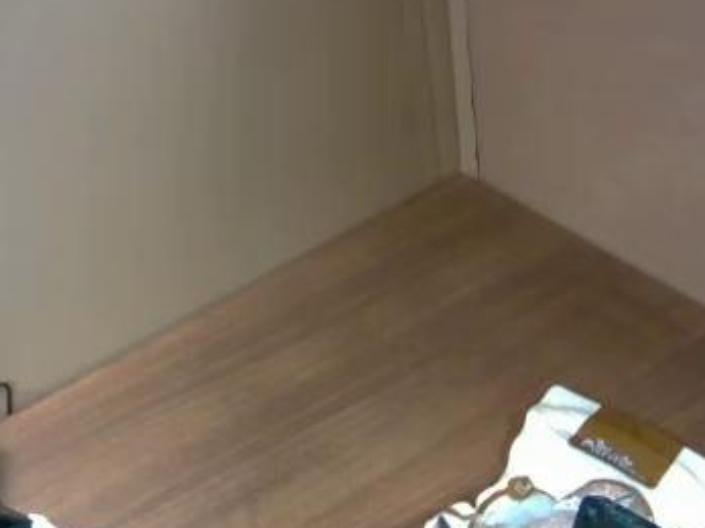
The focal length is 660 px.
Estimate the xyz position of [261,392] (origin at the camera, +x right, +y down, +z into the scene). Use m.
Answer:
(-0.102, 0.142, 0.716)

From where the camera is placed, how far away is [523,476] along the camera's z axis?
0.580 m

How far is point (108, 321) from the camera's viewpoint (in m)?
0.775

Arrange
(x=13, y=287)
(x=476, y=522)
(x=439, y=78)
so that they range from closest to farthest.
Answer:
(x=476, y=522), (x=13, y=287), (x=439, y=78)

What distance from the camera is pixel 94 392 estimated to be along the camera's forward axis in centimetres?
75.9

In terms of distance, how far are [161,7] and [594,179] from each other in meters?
0.491

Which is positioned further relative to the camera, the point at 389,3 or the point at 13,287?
the point at 389,3

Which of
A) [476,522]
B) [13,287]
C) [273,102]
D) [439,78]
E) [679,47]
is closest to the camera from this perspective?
[476,522]

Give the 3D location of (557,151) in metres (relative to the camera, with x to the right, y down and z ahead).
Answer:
(0.226, -0.127, 0.790)

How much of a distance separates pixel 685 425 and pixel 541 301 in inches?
7.52

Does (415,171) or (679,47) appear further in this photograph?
(415,171)

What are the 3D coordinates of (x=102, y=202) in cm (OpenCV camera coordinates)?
(-27.7, -6.9, 70.0)

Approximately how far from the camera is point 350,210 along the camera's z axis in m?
0.898

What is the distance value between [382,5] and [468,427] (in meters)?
0.476

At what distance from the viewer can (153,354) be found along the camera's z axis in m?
0.791

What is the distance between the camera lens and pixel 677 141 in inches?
25.71

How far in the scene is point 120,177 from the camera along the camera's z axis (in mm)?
698

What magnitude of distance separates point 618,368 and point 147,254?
1.692 ft

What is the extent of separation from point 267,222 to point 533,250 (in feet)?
1.050

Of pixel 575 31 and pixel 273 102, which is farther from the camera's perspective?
pixel 273 102

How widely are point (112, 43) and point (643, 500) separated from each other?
2.018ft

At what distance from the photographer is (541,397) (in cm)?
65.5

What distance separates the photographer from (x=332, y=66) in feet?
2.546
